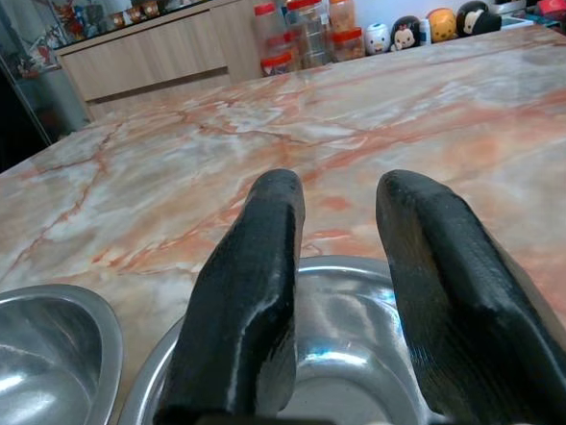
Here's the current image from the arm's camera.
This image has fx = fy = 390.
Which one's further back, the spot at (542, 216) or the spot at (27, 267)? spot at (27, 267)
How far away from the viewer does the spot at (53, 403) sit, in mm? Digits only. 194
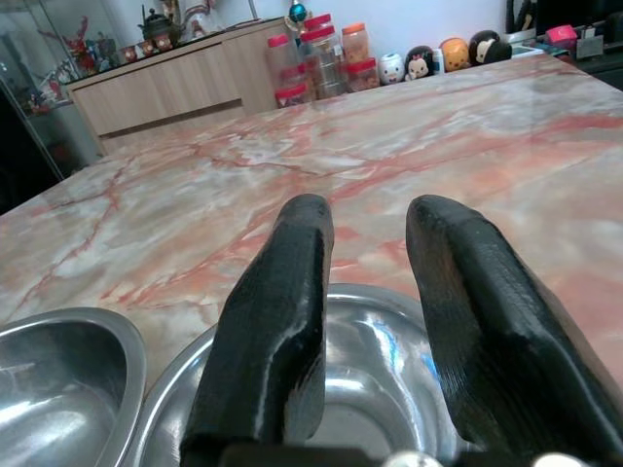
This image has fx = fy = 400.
Which one's further back, the spot at (447, 96) or the spot at (560, 185)? spot at (447, 96)
How far away from the viewer does the spot at (172, 387) sit, in mm? Digits only. 153
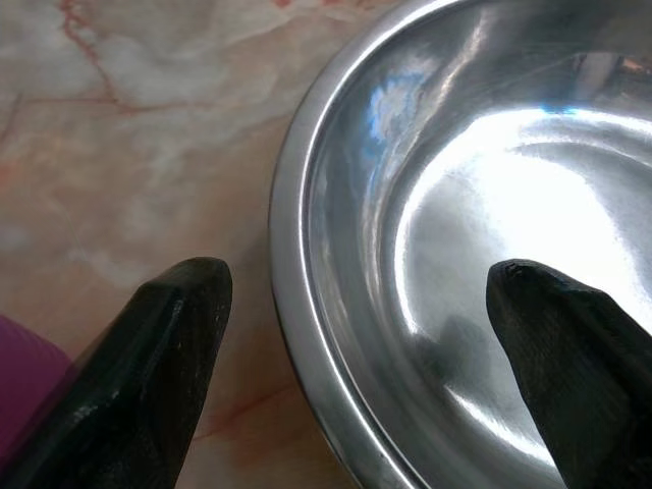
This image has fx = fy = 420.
Which one's further back, the spot at (387, 159) or the spot at (176, 269)? spot at (387, 159)
How far away from the viewer does the spot at (555, 169) sit, in mm? Digits only. 142
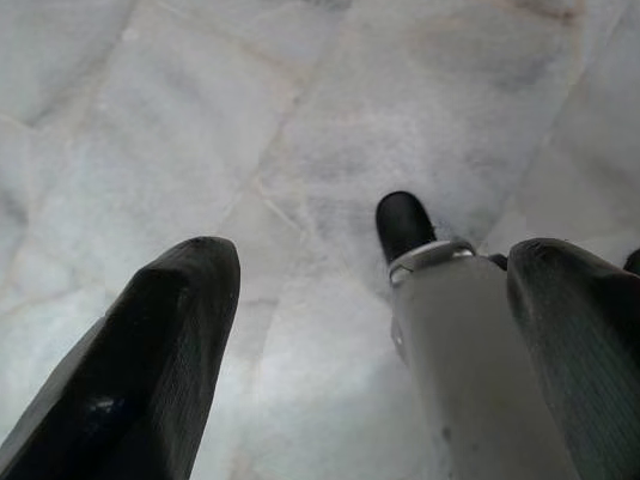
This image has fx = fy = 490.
Which one's further back, the spot at (205, 390) or the spot at (267, 28)? spot at (267, 28)
How far away from the viewer does the spot at (218, 224) sit, in mm? Digits only. 658
